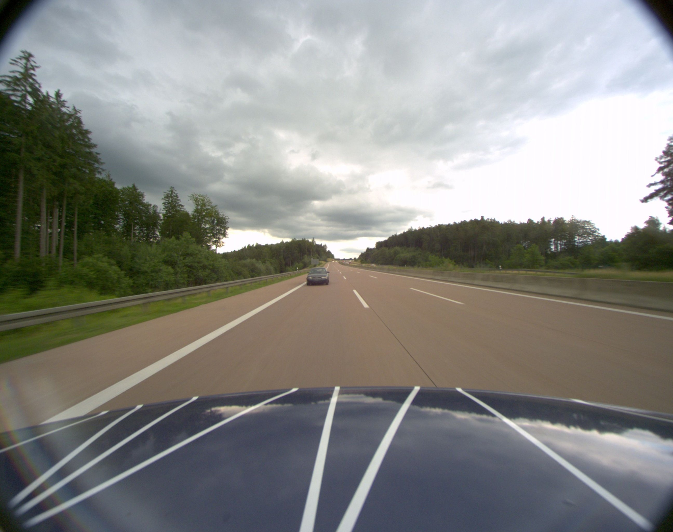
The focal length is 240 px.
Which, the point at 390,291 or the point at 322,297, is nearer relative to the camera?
the point at 322,297

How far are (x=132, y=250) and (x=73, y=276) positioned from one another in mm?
34979

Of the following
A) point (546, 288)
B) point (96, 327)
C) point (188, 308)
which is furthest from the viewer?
point (546, 288)

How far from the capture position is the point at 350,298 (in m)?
11.8

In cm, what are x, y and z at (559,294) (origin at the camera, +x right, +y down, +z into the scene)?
(916, 107, 977)

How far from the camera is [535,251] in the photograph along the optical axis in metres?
60.7

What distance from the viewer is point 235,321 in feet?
24.0

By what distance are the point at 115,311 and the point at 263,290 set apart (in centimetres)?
1034

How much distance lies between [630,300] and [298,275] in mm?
33138

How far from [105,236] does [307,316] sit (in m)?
86.3

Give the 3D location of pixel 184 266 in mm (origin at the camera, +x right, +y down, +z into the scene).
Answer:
(-34185, -468, 52656)

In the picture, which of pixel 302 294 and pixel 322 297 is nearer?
pixel 322 297

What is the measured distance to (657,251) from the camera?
40.2 metres

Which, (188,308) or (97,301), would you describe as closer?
(188,308)

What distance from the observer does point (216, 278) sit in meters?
62.5

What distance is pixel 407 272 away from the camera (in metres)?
31.0

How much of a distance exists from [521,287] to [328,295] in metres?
9.85

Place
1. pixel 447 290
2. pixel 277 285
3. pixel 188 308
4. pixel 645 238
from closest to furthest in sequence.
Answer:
pixel 188 308 < pixel 447 290 < pixel 277 285 < pixel 645 238

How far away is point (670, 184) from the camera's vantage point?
173 feet

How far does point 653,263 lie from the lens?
1596 inches

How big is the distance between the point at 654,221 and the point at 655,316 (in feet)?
200

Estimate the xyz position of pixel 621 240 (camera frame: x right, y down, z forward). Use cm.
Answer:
(5639, -553, 4702)

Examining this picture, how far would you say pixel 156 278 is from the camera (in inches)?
1752
